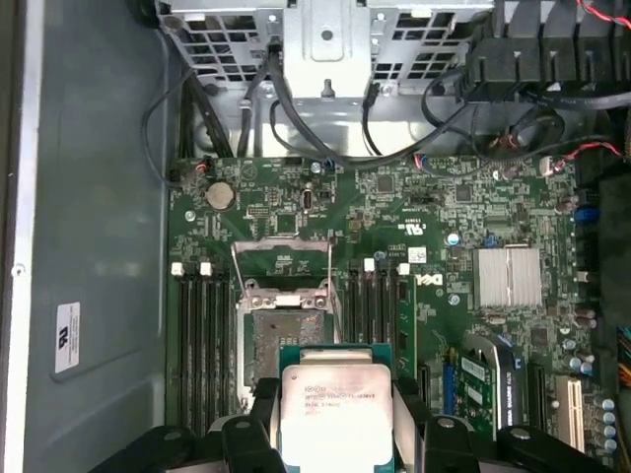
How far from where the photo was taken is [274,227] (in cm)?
29.2

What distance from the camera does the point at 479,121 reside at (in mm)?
299

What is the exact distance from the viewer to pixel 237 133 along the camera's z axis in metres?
0.315

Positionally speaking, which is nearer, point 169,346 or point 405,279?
point 405,279

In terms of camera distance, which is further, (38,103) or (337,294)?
(337,294)

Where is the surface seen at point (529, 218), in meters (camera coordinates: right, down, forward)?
(0.161, -0.017, 0.288)

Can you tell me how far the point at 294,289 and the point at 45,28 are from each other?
202mm

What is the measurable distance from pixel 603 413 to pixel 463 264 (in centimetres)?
14.1

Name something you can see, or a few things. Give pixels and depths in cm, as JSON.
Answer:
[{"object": "cpu", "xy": [332, 413], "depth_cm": 14.9}, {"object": "cover", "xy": [284, 295], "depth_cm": 28.0}, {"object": "board", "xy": [444, 213], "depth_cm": 29.0}, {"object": "drive cage", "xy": [325, 39], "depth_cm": 21.6}]

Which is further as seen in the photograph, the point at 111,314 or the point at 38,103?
the point at 111,314

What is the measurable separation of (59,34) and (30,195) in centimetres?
7.4

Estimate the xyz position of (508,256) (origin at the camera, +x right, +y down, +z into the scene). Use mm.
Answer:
(140, 11, 279)

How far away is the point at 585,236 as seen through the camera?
0.279 metres

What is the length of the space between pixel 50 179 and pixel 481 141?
0.916 ft

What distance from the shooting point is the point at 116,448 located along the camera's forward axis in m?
0.225

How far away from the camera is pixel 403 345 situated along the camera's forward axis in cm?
26.4

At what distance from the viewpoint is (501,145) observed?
288mm

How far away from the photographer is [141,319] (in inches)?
9.99
